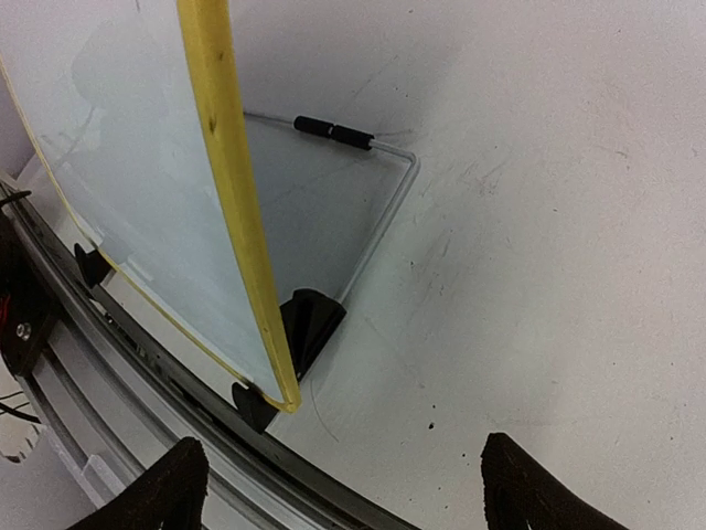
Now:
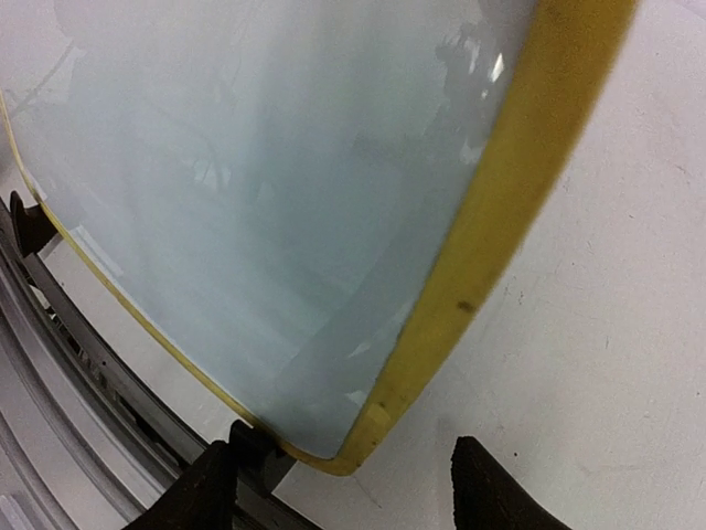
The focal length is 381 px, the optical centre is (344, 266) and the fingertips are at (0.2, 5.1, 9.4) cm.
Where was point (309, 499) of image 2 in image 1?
[289, 433]
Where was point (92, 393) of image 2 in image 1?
[151, 377]
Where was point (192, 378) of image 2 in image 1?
[207, 356]
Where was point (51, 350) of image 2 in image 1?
[117, 349]
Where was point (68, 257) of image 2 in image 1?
[123, 285]
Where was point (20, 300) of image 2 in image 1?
[88, 314]
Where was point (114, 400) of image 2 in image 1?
[167, 381]
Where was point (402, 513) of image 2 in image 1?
[353, 446]
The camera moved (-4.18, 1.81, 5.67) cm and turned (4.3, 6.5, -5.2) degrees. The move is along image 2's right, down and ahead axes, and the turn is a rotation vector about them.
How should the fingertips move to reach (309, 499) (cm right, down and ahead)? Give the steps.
In image 1: (289, 433)
Lens distortion: large, but it has little effect on this depth
Corrected for the turn = (289, 433) rotated by (-4.3, -6.5, 5.2) degrees = (224, 465)
Disparity in x = 224 - 309 = -85 px
Pixels from centre = 224 - 344 = -120 px
Depth = (focal length * move right - pixels from centre * move ahead) / disparity = (381 * (-4.18) - (-120) * 5.67) / (-85) = (-1592.58 - (-680.4)) / (-85) = -912.18 / (-85) = 10.7 cm
Right of the camera ~ -1.1 cm
Down from the camera ~ 7.5 cm
From the fingertips = (right, down, depth) - fingertips = (-1.1, 7.5, 10.7) - (0.2, 5.1, 9.4) = (-1.3, 2.4, 1.3) cm
Is that point where the fingertips would close? no
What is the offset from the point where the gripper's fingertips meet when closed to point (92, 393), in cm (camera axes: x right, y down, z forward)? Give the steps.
In image 1: (151, 377)
Lens distortion: too large to triangulate
Estimated depth ~ 11.9 cm
Right of the camera ~ -9.7 cm
Down from the camera ~ 4.9 cm
From the fingertips = (right, down, depth) - fingertips = (-9.7, 4.9, 11.9) - (0.2, 5.1, 9.4) = (-9.9, -0.2, 2.5) cm
Is that point where the fingertips would close? no
